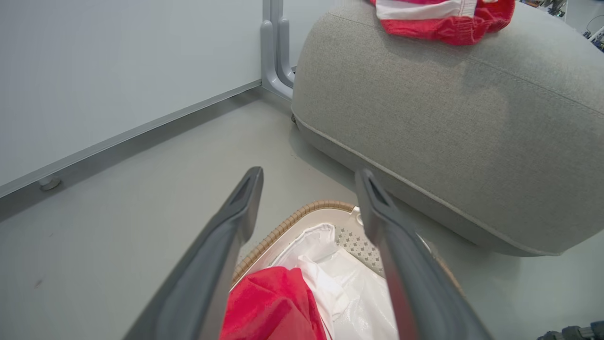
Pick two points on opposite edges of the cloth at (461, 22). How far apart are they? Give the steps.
Physical span: about 16.1 cm
Edge pixels: (381, 22), (508, 22)
Apparent span = 508 - 381 = 127 px
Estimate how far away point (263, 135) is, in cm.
58.4
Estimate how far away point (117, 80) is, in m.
0.387
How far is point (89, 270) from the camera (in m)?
0.325
